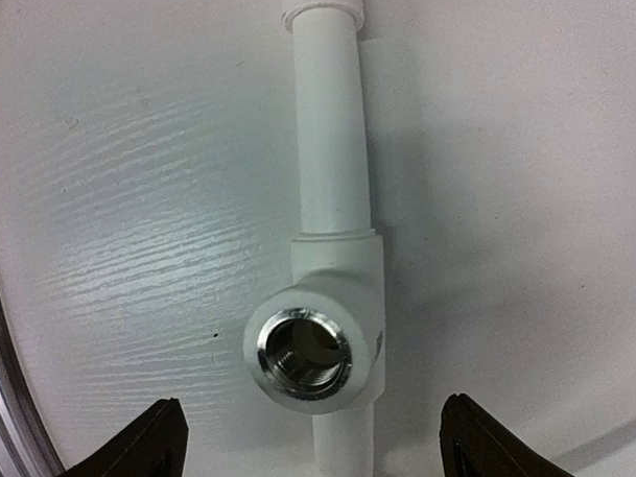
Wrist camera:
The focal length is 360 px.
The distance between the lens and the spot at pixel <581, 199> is 0.159 m.
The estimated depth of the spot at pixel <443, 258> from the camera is 0.154 m.
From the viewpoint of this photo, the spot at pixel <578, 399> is 0.164 m away.
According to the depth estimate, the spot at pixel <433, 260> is 0.153 m from the camera.
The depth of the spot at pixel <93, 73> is 0.139 m.
